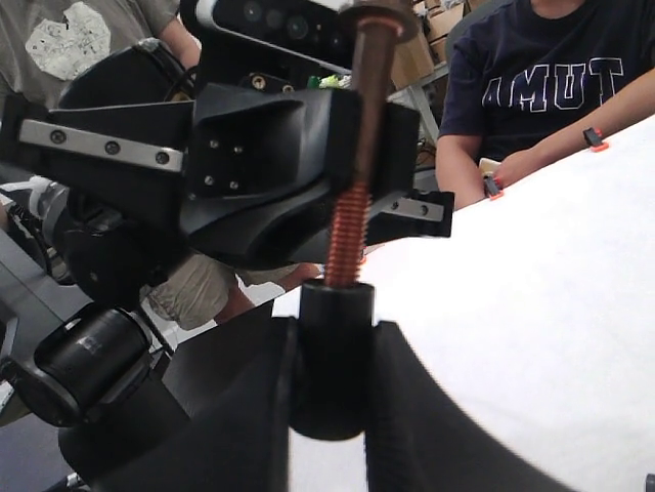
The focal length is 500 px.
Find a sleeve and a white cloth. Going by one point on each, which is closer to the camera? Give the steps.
Sleeve: at (463, 118), depth ≈ 101.7 cm
White cloth: at (526, 312), depth ≈ 41.9 cm
Depths: 41.9 < 101.7
Closer: white cloth
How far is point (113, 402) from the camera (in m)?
0.414
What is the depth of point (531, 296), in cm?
43.2
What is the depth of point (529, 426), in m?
0.324
